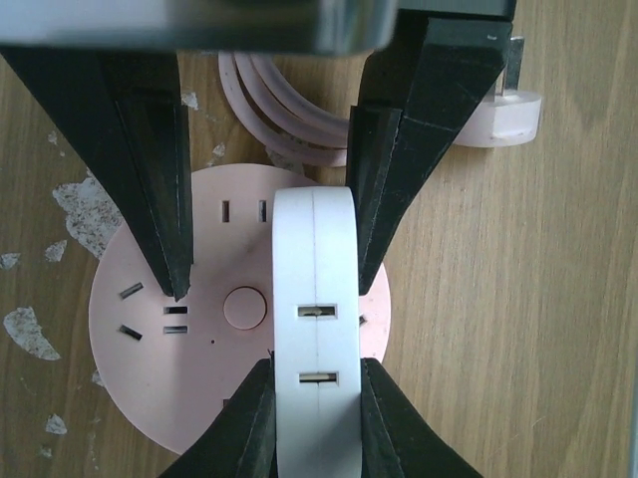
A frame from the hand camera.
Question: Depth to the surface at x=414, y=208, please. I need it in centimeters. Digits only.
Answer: 17.4

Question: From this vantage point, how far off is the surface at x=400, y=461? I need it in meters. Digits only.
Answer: 0.054

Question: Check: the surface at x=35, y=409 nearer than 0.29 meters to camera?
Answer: yes

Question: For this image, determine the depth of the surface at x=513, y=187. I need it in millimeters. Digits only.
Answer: 178

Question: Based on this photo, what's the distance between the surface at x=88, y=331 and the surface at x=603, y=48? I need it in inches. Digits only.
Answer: 10.4

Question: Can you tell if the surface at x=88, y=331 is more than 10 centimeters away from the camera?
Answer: yes

